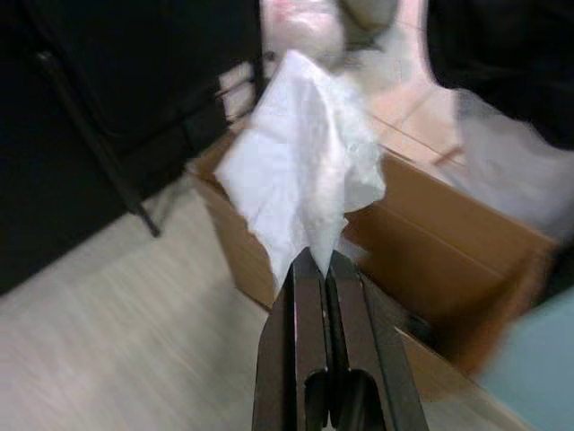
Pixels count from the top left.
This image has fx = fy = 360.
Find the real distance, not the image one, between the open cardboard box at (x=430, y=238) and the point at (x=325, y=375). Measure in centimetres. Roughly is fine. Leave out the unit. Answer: 56
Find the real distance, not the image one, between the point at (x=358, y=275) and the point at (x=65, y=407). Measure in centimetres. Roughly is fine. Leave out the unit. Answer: 86
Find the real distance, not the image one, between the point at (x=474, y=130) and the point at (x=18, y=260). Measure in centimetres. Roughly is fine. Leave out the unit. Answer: 105
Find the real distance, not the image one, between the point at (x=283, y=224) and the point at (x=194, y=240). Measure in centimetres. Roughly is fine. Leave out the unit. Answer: 79
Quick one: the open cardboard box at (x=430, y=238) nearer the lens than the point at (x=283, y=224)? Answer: no
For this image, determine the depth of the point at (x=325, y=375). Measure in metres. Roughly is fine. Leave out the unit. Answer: 0.07
